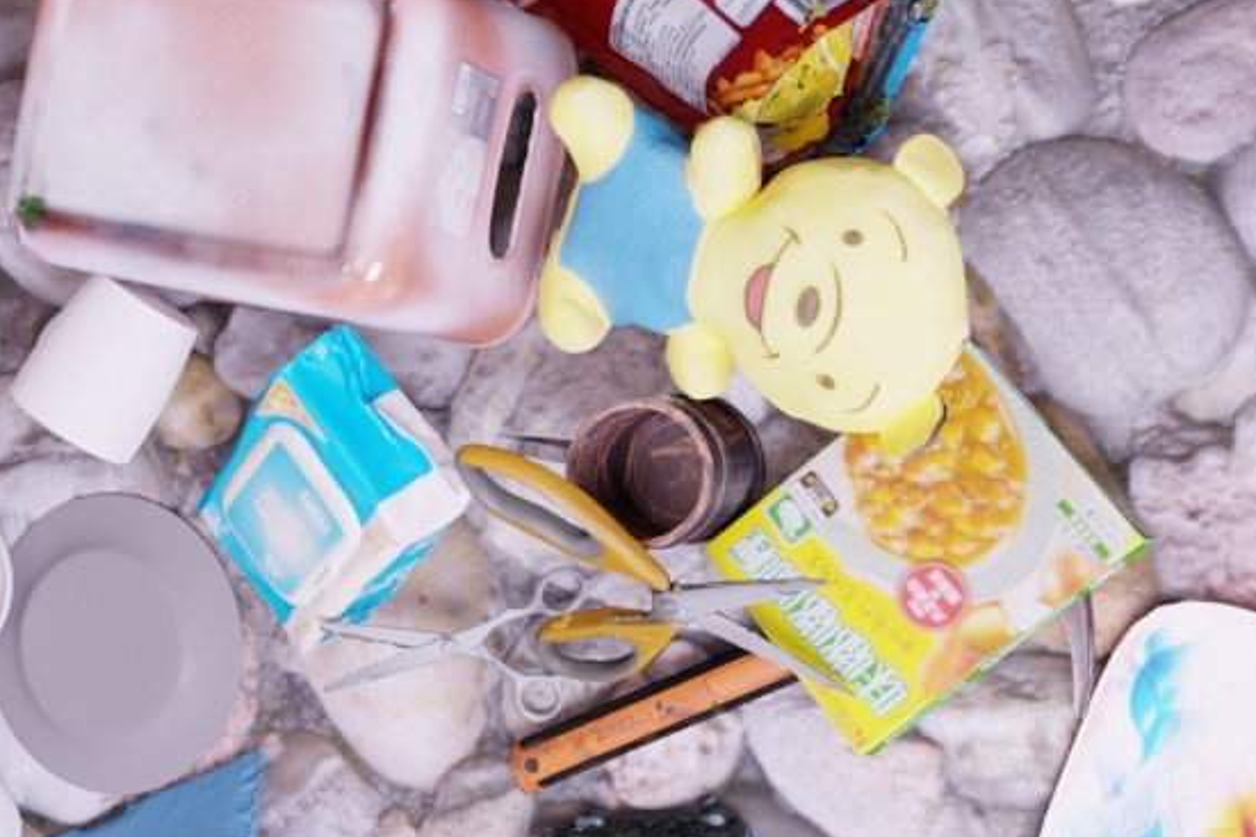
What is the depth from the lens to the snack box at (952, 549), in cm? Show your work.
Edges: (777, 645), (1057, 436)
Real size parallel to the image plane: about 17.0 cm
Size in the image = sqrt((1057 - 777)^2 + (645 - 436)^2) = 349 px
Focal length: about 2090 px
Distance from the camera = focal length * real size / size in the image = 2090 * 17.0 / 349 = 101.8 cm
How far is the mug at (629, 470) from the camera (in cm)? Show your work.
Edges: (518, 447), (762, 448)
Real size parallel to the image plane: about 12.4 cm
Size in the image = sqrt((762 - 518)^2 + (448 - 447)^2) = 244 px
Distance from the camera = focal length * real size / size in the image = 2090 * 12.4 / 244 = 106.2 cm
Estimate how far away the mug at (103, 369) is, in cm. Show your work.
Edges: (150, 291), (61, 439)
Real size parallel to the image plane: about 10.0 cm
Size in the image = sqrt((150 - 61)^2 + (439 - 291)^2) = 173 px
Distance from the camera = focal length * real size / size in the image = 2090 * 10.0 / 173 = 120.8 cm
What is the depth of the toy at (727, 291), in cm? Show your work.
Edges: (548, 248), (968, 324)
Real size parallel to the image plane: about 20.3 cm
Size in the image = sqrt((968 - 548)^2 + (324 - 248)^2) = 427 px
Distance from the camera = focal length * real size / size in the image = 2090 * 20.3 / 427 = 99.4 cm
